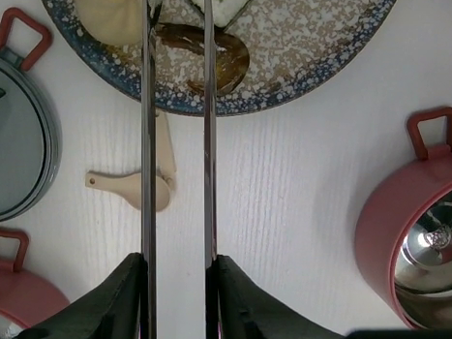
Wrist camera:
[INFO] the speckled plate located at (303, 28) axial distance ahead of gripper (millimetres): 208
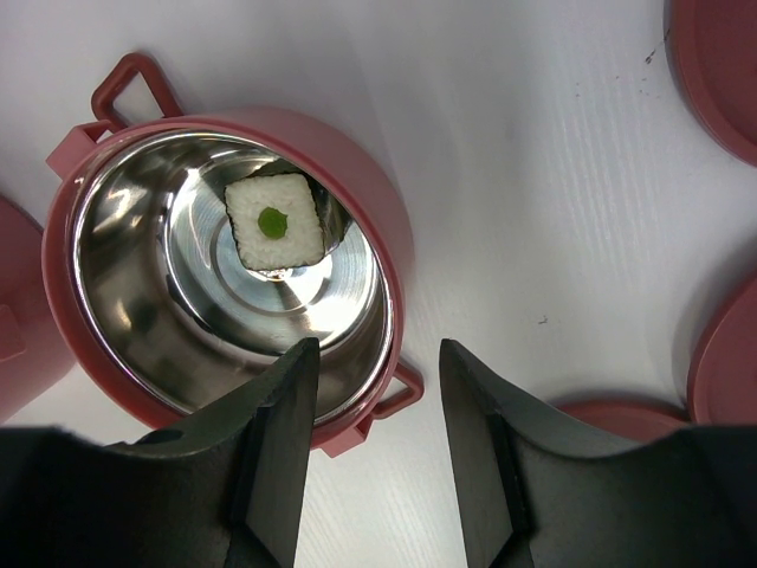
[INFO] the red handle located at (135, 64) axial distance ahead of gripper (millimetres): 126
